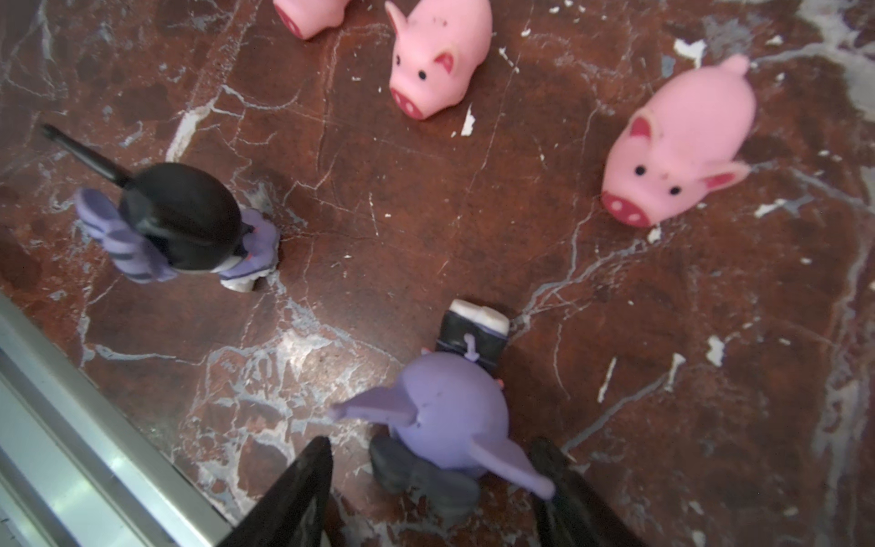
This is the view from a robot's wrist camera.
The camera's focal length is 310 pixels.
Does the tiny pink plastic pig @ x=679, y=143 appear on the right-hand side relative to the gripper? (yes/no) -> yes
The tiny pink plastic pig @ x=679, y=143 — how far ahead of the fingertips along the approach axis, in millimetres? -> ~34 mm
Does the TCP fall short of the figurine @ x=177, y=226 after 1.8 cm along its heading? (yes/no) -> yes
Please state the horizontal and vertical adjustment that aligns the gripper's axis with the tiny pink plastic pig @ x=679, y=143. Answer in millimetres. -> right: 76 mm / up: 79 mm
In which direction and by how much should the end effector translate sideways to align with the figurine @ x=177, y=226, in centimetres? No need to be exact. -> left: 7 cm
